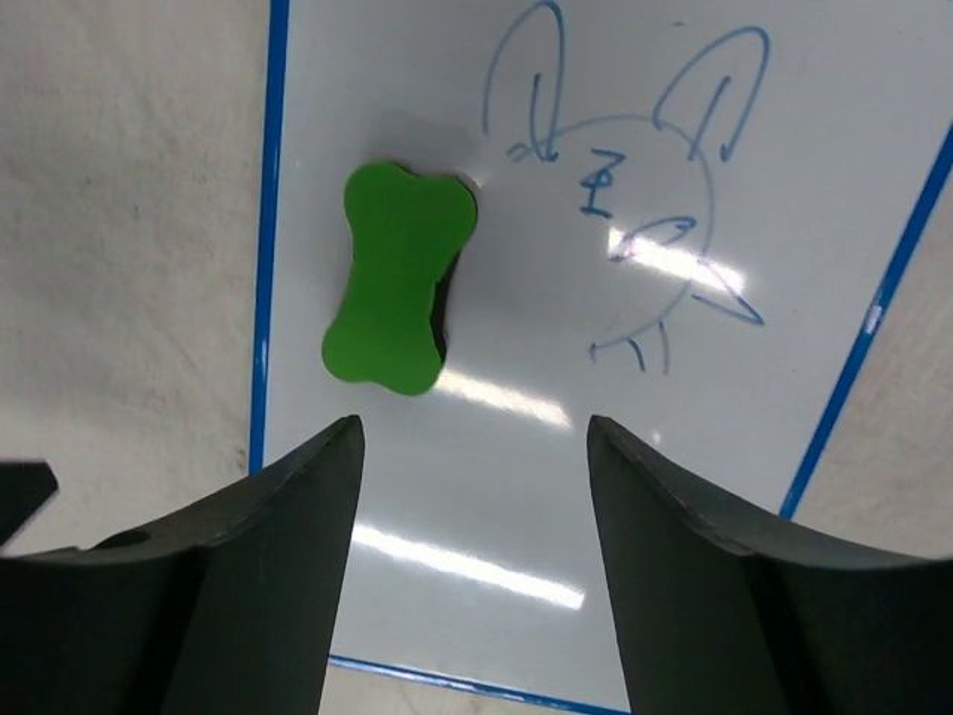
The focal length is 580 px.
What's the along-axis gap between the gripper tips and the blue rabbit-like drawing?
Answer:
7.9 centimeters
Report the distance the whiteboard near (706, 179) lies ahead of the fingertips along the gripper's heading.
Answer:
8.7 centimeters
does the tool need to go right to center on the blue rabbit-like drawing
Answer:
yes
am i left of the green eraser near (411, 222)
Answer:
no
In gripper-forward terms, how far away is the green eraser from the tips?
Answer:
8.4 centimeters
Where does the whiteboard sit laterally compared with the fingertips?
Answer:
right by 7.7 centimeters
